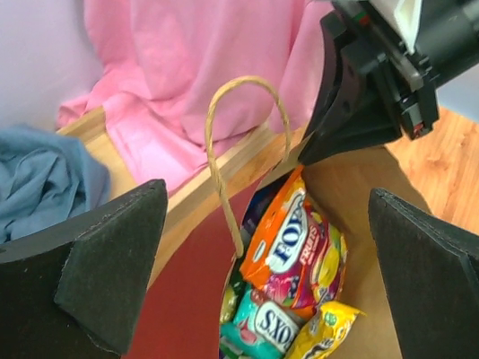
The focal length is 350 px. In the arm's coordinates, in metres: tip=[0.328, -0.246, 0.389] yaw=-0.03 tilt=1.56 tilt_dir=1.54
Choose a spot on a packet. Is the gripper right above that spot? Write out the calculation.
Packet: pixel (294, 260)
Where the gripper would land: (250, 326)
Gap right in the image ~ 0.043 m
Gap up in the image ~ 0.062 m
Image right, in the arm's axes = (cos(yaw), sin(yaw)) = (cos(-0.03), sin(-0.03)) = (1.000, -0.030)
Image up, in the arm's axes = (-sin(yaw), cos(yaw)) = (0.030, 1.000)
Move = gap right * image right + gap up * image up = 0.043 * (1.000, -0.030) + 0.062 * (0.030, 1.000) = (0.045, 0.061) m
New position = tip + move = (0.328, -0.246) + (0.045, 0.061) = (0.373, -0.185) m
Distance to move = sqrt(0.045**2 + 0.061**2) = 0.076 m
Lined up (within 0.02 m)? 0.076 >= 0.02, so no
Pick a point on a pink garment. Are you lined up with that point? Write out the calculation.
Pink garment: pixel (193, 9)
Where the gripper would land: (250, 326)
Gap right in the image ~ -0.101 m
Gap up in the image ~ 0.355 m
Image right, in the arm's axes = (cos(yaw), sin(yaw)) = (cos(-0.03), sin(-0.03)) = (1.000, -0.030)
Image up, in the arm's axes = (-sin(yaw), cos(yaw)) = (0.030, 1.000)
Move = gap right * image right + gap up * image up = -0.101 * (1.000, -0.030) + 0.355 * (0.030, 1.000) = (-0.090, 0.358) m
New position = tip + move = (0.328, -0.246) + (-0.090, 0.358) = (0.238, 0.112) m
Distance to move = sqrt((-0.090)**2 + 0.358**2) = 0.369 m
Lined up (within 0.02 m)? 0.369 >= 0.02, so no
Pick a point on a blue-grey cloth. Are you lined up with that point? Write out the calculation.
Blue-grey cloth: pixel (39, 179)
Where the gripper would land: (250, 326)
Gap right in the image ~ -0.273 m
Gap up in the image ~ 0.156 m
Image right, in the arm's axes = (cos(yaw), sin(yaw)) = (cos(-0.03), sin(-0.03)) = (1.000, -0.030)
Image up, in the arm's axes = (-sin(yaw), cos(yaw)) = (0.030, 1.000)
Move = gap right * image right + gap up * image up = -0.273 * (1.000, -0.030) + 0.156 * (0.030, 1.000) = (-0.268, 0.164) m
New position = tip + move = (0.328, -0.246) + (-0.268, 0.164) = (0.060, -0.082) m
Distance to move = sqrt((-0.268)**2 + 0.164**2) = 0.314 m
Lined up (within 0.02 m)? 0.314 >= 0.02, so no
